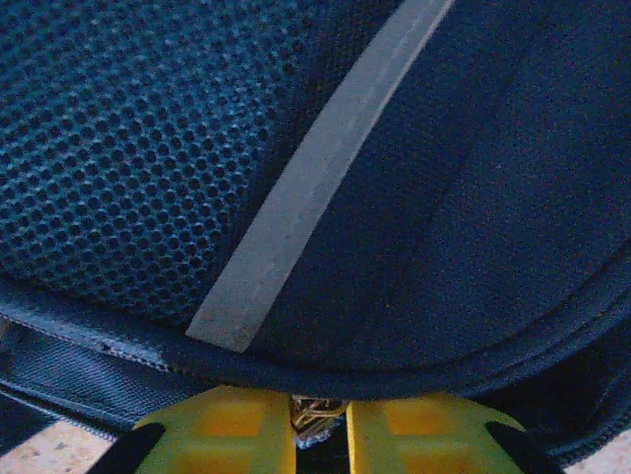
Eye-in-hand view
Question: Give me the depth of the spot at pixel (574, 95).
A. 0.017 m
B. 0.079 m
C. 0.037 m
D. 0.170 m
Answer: B

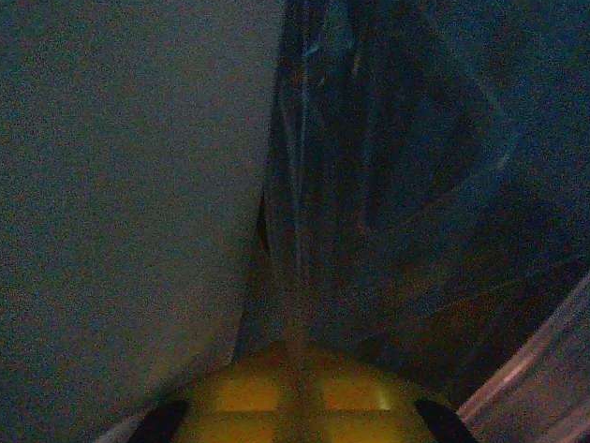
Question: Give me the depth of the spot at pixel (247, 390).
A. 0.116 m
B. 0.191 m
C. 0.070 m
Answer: C

